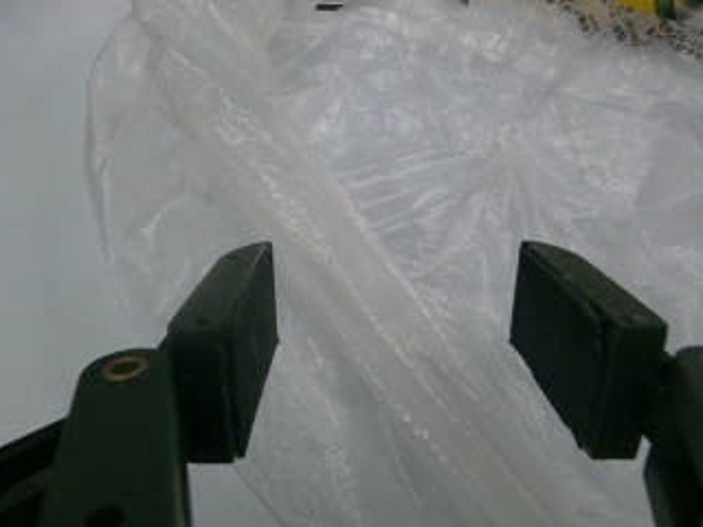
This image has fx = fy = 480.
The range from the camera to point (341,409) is 14 centimeters.
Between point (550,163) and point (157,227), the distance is 14 centimeters.
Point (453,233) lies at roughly 16 centimeters from the camera.
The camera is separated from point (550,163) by 16 centimeters.
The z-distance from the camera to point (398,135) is 18 centimeters.
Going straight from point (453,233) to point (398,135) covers 5 centimeters.
